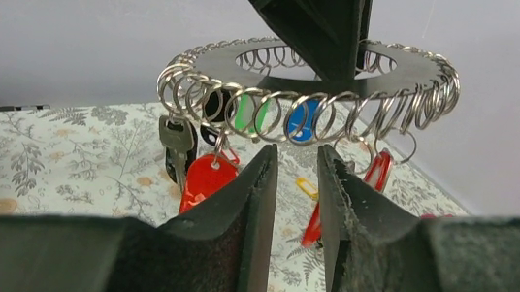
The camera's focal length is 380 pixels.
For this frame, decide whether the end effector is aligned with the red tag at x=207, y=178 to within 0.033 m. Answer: no
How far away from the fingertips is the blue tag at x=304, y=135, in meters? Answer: 0.008 m
